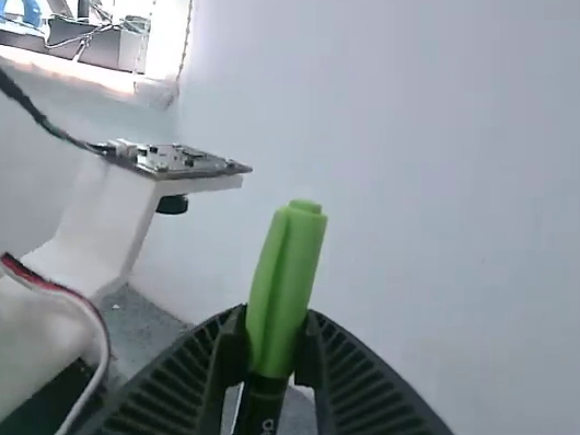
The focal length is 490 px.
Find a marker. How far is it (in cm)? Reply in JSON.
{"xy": [286, 272], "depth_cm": 11.6}
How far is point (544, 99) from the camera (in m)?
0.353
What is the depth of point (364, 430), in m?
0.085
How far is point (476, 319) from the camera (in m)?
0.403
